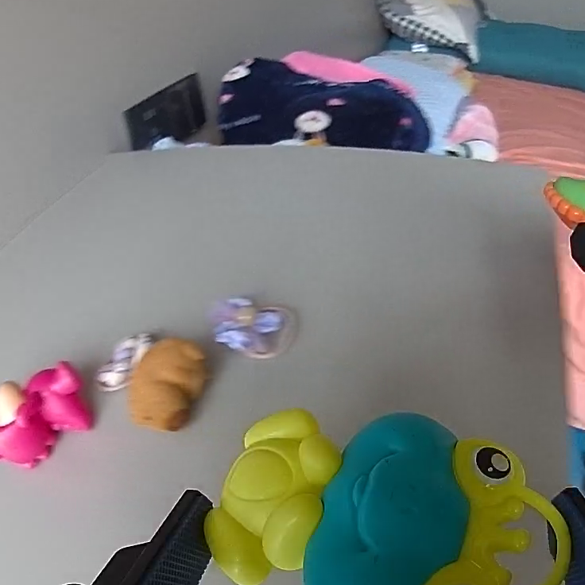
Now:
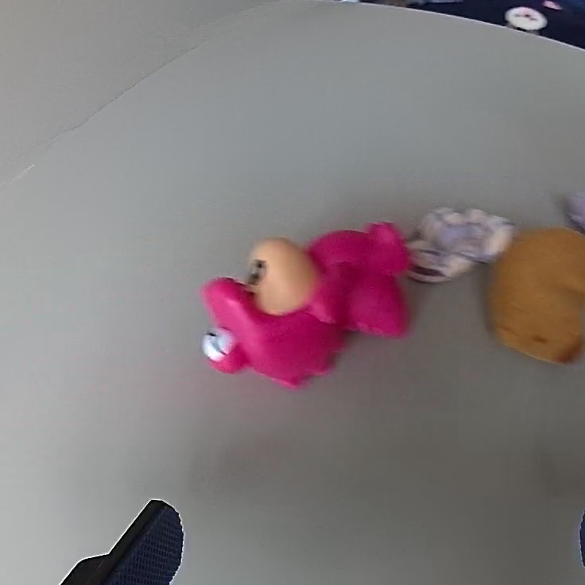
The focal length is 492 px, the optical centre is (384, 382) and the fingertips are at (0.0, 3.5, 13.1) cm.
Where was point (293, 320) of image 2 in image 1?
[12, 429]
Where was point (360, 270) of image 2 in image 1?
[43, 395]
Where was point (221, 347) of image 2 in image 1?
out of view
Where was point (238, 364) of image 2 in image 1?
out of view
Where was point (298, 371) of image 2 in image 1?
[28, 456]
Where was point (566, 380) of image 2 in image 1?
[184, 440]
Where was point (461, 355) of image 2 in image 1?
[121, 435]
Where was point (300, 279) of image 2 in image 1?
[11, 405]
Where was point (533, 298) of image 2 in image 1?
[141, 392]
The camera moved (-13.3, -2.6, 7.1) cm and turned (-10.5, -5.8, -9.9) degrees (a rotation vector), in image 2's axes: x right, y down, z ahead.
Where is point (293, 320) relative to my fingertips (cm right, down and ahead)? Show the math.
Same point in image 1: (12, 429)
Lens distortion: too large to triangulate
Estimated depth ≈ 12.9 cm
Right of the camera = (x - centre x) · depth / focal length = (293 - 384) · 12.9 / 492 = -2.4 cm
Down from the camera = (y - centre y) · depth / focal length = (320 - 382) · 12.9 / 492 = -1.6 cm
Offset = (right, down, depth) - fingertips = (-2.4, -1.6, 12.9) - (0.0, 3.5, 13.1) = (-2.4, -5.1, -0.2) cm
Between the fingers? no
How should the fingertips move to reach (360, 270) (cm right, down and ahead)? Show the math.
Same point in image 1: (43, 395)
Lens distortion: too large to triangulate
Estimated depth ≈ 14.0 cm
Right of the camera = (x - centre x) · depth / focal length = (360 - 384) · 14.0 / 492 = -0.7 cm
Down from the camera = (y - centre y) · depth / focal length = (270 - 382) · 14.0 / 492 = -3.2 cm
Offset = (right, down, depth) - fingertips = (-0.7, -3.2, 14.0) - (0.0, 3.5, 13.1) = (-0.7, -6.7, 0.9) cm
Between the fingers? no
